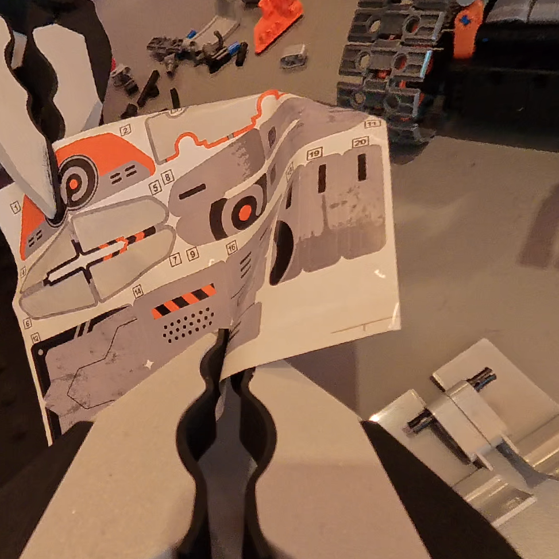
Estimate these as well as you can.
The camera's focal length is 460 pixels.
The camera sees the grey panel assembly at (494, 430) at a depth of 15.2cm.
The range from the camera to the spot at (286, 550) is 6.3cm.
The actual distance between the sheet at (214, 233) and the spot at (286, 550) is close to 12.0cm.
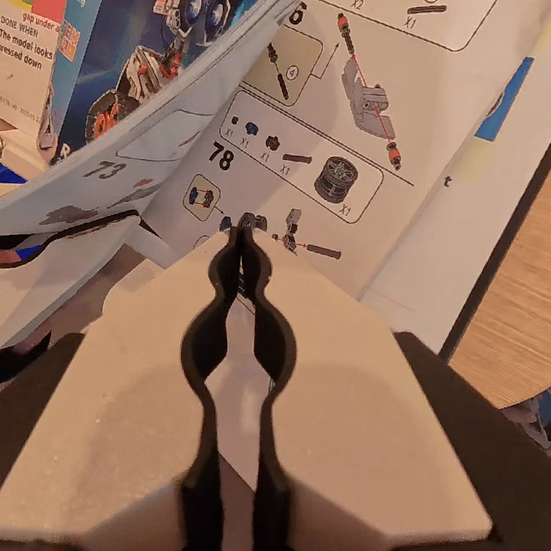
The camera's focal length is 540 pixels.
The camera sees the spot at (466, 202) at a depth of 16.6cm.
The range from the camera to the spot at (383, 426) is 7.8cm.
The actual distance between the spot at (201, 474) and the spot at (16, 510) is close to 2.3cm.
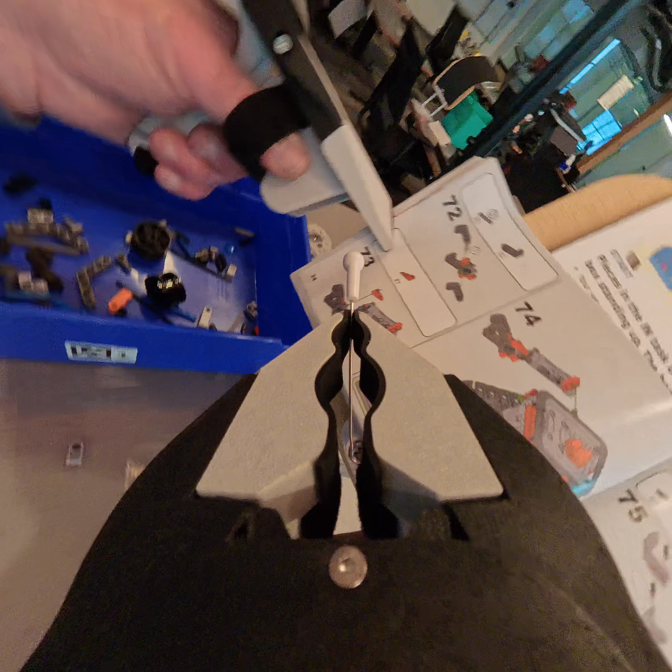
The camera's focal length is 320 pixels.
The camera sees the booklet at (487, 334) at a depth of 15.3cm.
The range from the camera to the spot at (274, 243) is 36.1cm.
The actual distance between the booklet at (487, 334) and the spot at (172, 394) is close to 25.6cm.
